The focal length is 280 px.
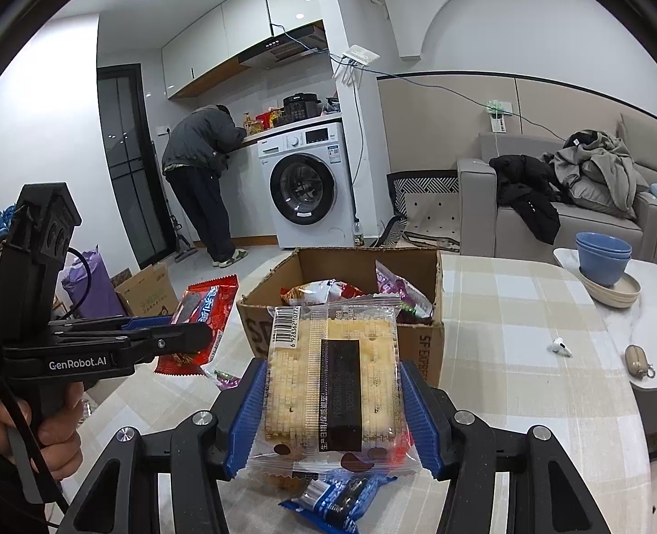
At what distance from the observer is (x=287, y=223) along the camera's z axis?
2.29 m

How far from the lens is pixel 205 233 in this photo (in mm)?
2175

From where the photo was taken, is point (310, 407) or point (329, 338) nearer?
point (310, 407)

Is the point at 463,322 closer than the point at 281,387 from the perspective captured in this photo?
No

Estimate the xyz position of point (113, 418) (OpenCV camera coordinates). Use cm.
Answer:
(-32.4, 21.3, 27.2)

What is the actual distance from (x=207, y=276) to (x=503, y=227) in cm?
218.3

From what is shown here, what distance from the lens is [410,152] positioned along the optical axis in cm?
211.2

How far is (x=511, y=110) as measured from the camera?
152.3cm

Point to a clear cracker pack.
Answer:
(332, 377)

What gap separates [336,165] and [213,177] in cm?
97.6

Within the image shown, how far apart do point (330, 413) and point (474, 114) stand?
2.33 m

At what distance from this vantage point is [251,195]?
2345mm

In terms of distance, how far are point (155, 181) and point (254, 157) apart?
1.20 metres

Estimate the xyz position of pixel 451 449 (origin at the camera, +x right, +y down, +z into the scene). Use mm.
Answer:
(34, 50, 59)

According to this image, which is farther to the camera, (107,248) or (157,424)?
(107,248)

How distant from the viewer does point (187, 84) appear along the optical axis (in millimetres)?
2125

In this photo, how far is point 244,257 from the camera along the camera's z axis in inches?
96.07

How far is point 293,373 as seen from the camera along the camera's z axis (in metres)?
0.10
